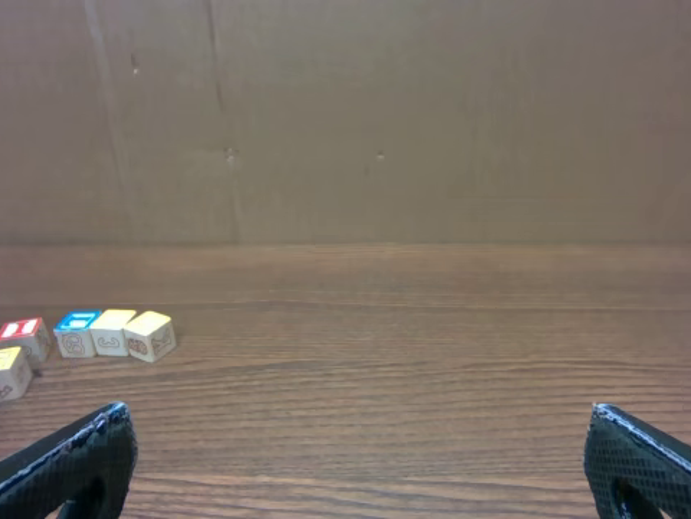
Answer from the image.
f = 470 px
Viewed in portrait after a clockwise quarter-turn, does the pale block at pixel 2,369 lie toward the bottom or top? Answer: top
Is the claim 'the pale block at pixel 2,369 is not on the left side of the photo' correct? Answer: no
